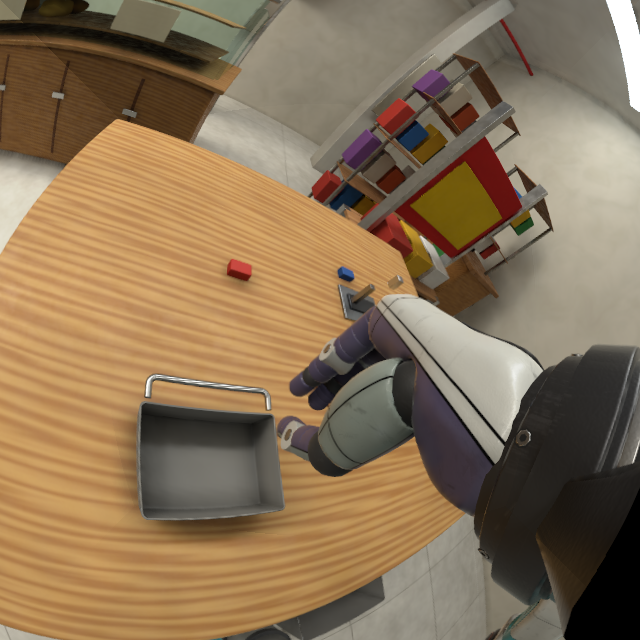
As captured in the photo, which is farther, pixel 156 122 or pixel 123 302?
pixel 156 122

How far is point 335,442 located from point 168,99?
185.4 cm

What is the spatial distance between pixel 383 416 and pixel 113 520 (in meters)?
0.41

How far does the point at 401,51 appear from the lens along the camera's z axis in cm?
281.0

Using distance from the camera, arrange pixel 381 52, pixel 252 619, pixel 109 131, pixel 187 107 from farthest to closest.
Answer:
pixel 381 52
pixel 187 107
pixel 109 131
pixel 252 619

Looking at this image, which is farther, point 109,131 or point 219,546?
point 109,131

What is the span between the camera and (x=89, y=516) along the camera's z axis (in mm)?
206

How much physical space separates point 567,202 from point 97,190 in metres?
3.79

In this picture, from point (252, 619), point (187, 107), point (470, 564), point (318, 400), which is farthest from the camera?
point (470, 564)

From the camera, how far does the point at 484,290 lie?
2.50 meters

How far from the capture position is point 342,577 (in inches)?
14.59

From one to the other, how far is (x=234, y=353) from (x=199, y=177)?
53.4 cm

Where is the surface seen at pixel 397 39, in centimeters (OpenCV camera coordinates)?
(123.7, -447.5, 261.5)

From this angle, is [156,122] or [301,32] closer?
[156,122]

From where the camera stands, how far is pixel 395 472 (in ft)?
1.97

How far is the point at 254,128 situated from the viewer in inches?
123.43

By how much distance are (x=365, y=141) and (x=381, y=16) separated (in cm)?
306.0

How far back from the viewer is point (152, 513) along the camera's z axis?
243mm

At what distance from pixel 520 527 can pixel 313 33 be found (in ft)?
16.45

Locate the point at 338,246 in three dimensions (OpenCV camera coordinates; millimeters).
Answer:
(66, -262, 954)

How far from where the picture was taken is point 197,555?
270 millimetres

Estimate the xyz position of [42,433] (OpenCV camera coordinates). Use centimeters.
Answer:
(-38.2, 15.6, 21.5)

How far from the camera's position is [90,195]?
41.2cm
